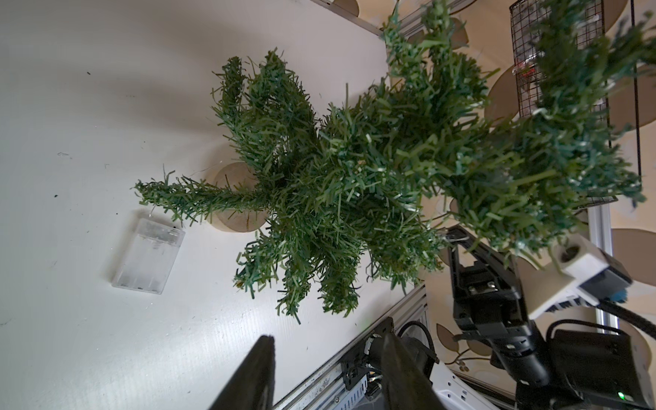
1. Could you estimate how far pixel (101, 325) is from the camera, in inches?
11.0
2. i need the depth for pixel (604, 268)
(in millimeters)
233
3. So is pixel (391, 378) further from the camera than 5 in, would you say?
no
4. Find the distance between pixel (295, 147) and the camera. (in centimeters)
22.5
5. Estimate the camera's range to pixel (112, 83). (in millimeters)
300
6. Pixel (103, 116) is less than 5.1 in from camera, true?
no
